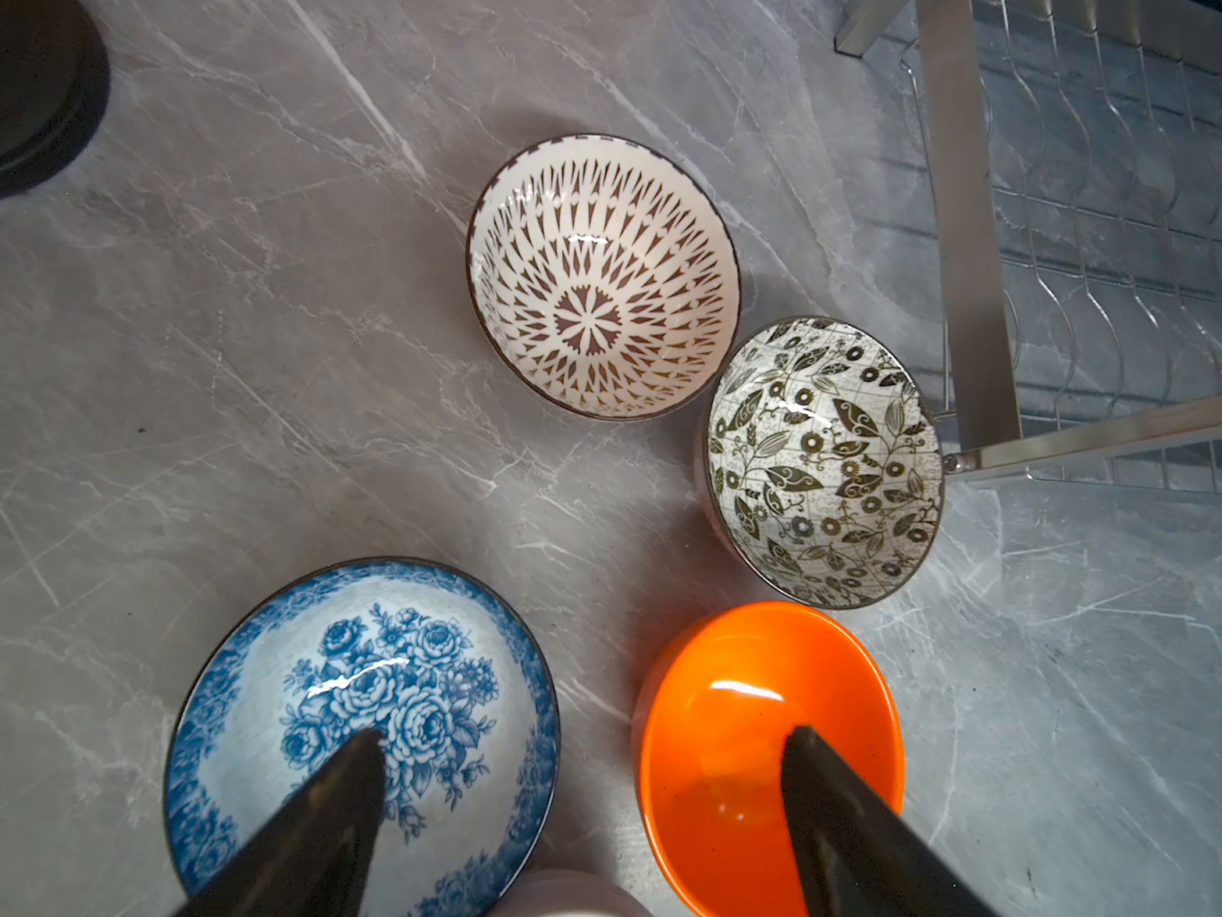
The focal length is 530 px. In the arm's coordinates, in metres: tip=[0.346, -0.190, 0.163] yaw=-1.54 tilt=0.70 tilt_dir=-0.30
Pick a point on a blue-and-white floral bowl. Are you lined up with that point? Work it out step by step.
Blue-and-white floral bowl: at (387, 642)
Spot straight below the gripper: (513, 662)
Gap right in the picture ≈ -0.047 m
Gap up in the picture ≈ 0.004 m
Picture right, in the arm's axes = (cos(yaw), sin(yaw)) = (cos(-1.54), sin(-1.54)) = (0.031, -1.000)
Picture up, in the arm's axes = (-sin(yaw), cos(yaw)) = (1.000, 0.031)
Move = gap right × picture right + gap up × picture up = -0.047 × (0.031, -1.000) + 0.004 × (1.000, 0.031) = (0.003, 0.047) m
Target = tip + move = (0.346, -0.190) + (0.003, 0.047) = (0.349, -0.143) m
Distance to move = √(0.003² + 0.047²) = 0.047 m
Lined up (within 0.02 m)? 0.047 ≥ 0.02, so no
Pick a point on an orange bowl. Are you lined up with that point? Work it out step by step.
Orange bowl: at (767, 669)
Spot straight below the gripper: (513, 662)
Gap right in the picture ≈ 0.111 m
Gap up in the picture ≈ -0.009 m
Picture right, in the arm's axes = (cos(yaw), sin(yaw)) = (cos(-1.54), sin(-1.54)) = (0.031, -1.000)
Picture up, in the arm's axes = (-sin(yaw), cos(yaw)) = (1.000, 0.031)
Move = gap right × picture right + gap up × picture up = 0.111 × (0.031, -1.000) + (-0.009) × (1.000, 0.031) = (-0.006, -0.111) m
Target = tip + move = (0.346, -0.190) + (-0.006, -0.111) = (0.340, -0.301) m
Distance to move = √((-0.006)² + (-0.111)²) = 0.111 m
Lined up (within 0.02 m)? 0.111 ≥ 0.02, so no
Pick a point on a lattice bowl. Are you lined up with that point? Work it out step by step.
Lattice bowl: at (600, 248)
Spot straight below the gripper: (513, 662)
Gap right in the picture ≈ 0.040 m
Gap up in the picture ≈ 0.172 m
Picture right, in the arm's axes = (cos(yaw), sin(yaw)) = (cos(-1.54), sin(-1.54)) = (0.031, -1.000)
Picture up, in the arm's axes = (-sin(yaw), cos(yaw)) = (1.000, 0.031)
Move = gap right × picture right + gap up × picture up = 0.040 × (0.031, -1.000) + 0.172 × (1.000, 0.031) = (0.173, -0.035) m
Target = tip + move = (0.346, -0.190) + (0.173, -0.035) = (0.519, -0.225) m
Distance to move = √(0.173² + (-0.035)²) = 0.177 m
Lined up (within 0.02 m)? 0.177 ≥ 0.02, so no
